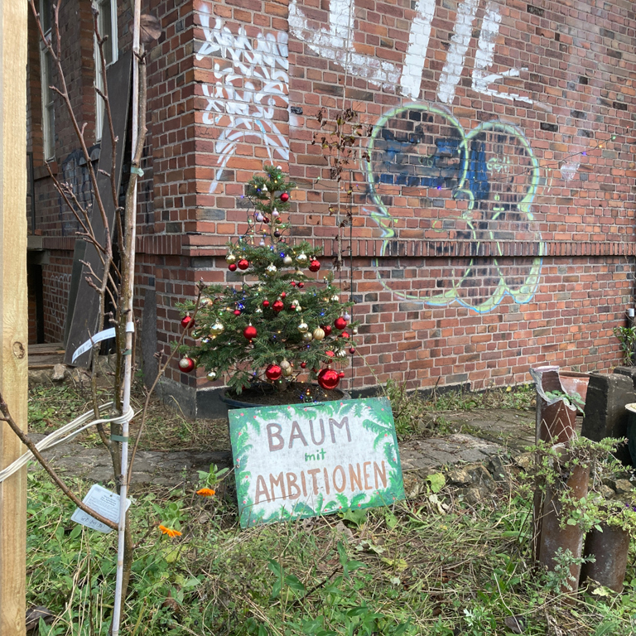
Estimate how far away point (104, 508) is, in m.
1.709
